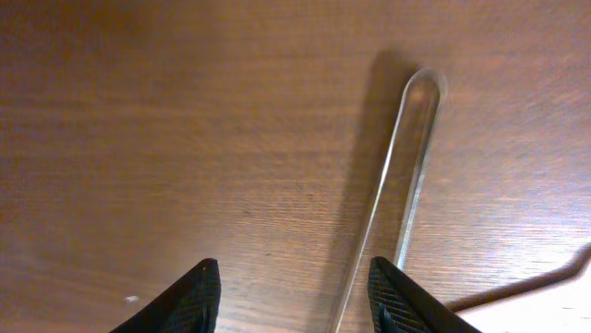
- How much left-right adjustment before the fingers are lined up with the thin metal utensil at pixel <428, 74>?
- That's 3.0 in to the right.
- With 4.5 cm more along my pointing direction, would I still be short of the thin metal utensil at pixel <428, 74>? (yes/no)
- yes
